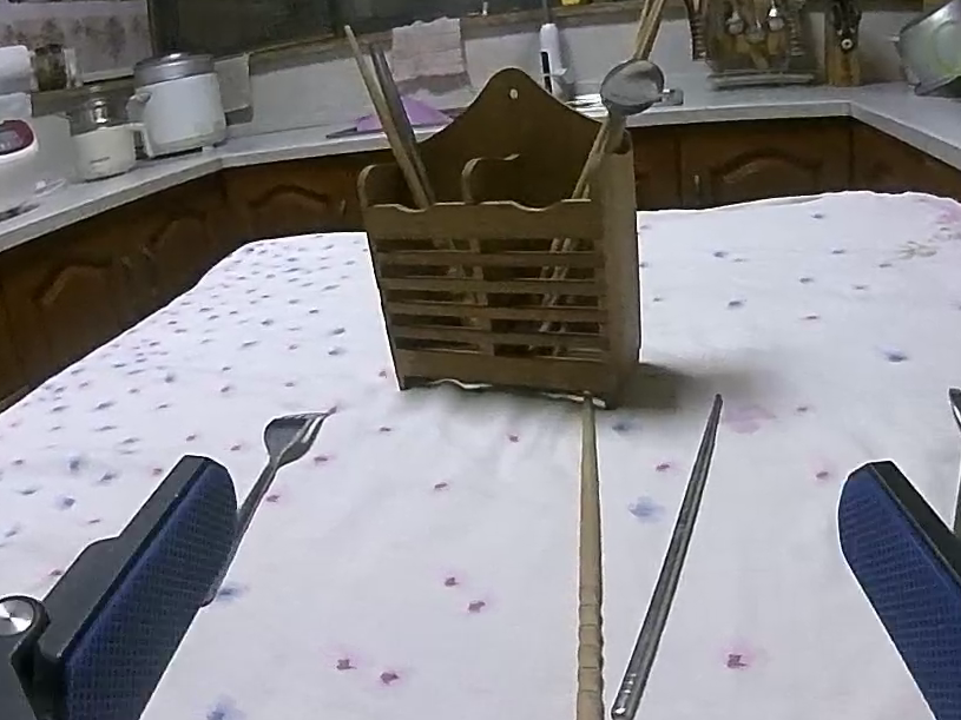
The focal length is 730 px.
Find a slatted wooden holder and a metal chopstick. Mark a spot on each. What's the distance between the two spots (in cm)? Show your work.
Slatted wooden holder: pixel (481, 302), depth ≈ 41.0 cm
Metal chopstick: pixel (632, 685), depth ≈ 20.4 cm
Gap across the image ≈ 12.8 cm
Depth gap = 41.0 - 20.4 = 20.6 cm
Straight-line distance = √(gap across the image² + depth gap²) = √(12.8² + 20.6²) = 24.3 cm
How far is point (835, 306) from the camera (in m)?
0.486
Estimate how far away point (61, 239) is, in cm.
114.6
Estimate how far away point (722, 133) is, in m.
1.416
